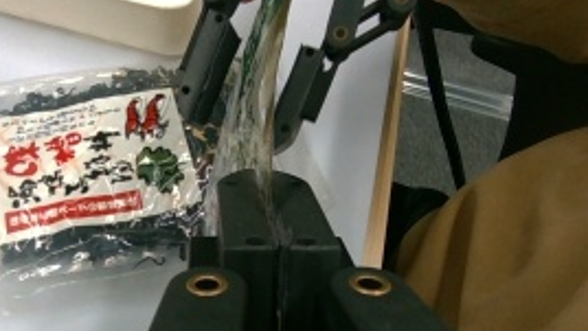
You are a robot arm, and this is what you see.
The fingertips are 0.170 m off the table.
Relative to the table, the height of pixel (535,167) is 0.019 m.
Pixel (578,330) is 0.076 m above the table.
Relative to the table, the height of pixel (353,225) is 0.000 m.
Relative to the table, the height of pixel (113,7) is 0.043 m.
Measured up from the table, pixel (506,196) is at 0.019 m.
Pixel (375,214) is 0.000 m above the table.
